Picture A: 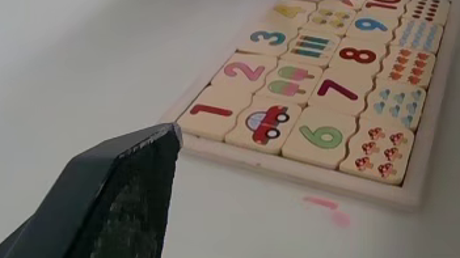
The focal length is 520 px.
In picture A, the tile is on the right.
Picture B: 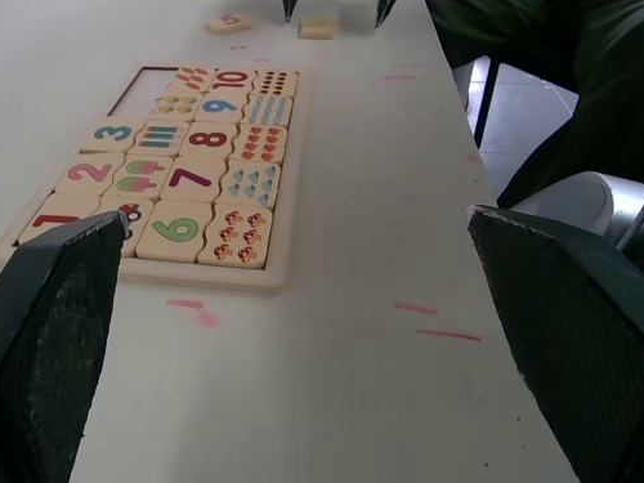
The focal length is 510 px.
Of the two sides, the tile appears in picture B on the left.
